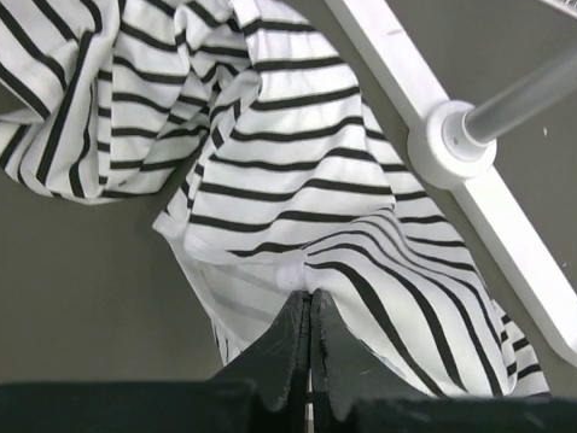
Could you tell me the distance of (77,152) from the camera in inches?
10.22

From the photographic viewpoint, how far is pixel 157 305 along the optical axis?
283mm

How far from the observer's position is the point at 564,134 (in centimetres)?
37.4

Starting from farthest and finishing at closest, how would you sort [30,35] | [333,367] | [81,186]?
[81,186] > [30,35] > [333,367]

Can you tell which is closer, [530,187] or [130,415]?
[130,415]

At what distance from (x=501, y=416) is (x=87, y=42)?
24.6cm

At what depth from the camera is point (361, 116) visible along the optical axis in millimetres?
265

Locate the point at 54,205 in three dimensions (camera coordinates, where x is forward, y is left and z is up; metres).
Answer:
(0.283, 0.138, 0.006)

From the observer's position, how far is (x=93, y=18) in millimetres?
235

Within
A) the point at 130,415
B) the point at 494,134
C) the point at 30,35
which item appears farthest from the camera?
the point at 494,134

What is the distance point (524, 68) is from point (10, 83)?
14.15 inches

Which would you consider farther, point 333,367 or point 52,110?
point 52,110

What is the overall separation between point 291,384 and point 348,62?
0.998ft

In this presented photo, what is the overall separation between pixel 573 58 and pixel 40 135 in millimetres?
269

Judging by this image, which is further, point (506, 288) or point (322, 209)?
point (506, 288)

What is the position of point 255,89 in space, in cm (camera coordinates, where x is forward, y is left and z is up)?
(24.0, 1.6, 6.3)

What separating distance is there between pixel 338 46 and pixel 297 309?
26.8cm

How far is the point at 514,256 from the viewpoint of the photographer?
319mm

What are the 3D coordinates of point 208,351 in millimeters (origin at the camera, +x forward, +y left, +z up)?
(283, 48, -82)

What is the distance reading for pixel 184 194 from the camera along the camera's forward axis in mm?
269

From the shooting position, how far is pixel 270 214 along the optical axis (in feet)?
0.845

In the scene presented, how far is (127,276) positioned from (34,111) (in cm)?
10.5

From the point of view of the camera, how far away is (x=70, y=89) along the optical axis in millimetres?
235
